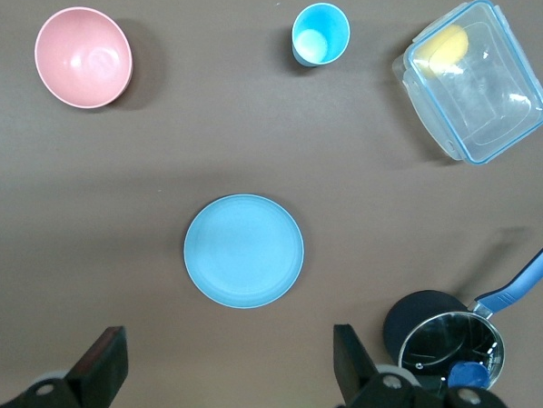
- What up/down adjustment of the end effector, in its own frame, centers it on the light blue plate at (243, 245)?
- 0.067 m down
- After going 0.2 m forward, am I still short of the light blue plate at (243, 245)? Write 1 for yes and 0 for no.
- 1
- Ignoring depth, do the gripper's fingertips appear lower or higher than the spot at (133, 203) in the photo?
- lower
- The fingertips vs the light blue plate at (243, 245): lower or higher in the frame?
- lower
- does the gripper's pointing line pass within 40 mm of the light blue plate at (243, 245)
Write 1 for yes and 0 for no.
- 0
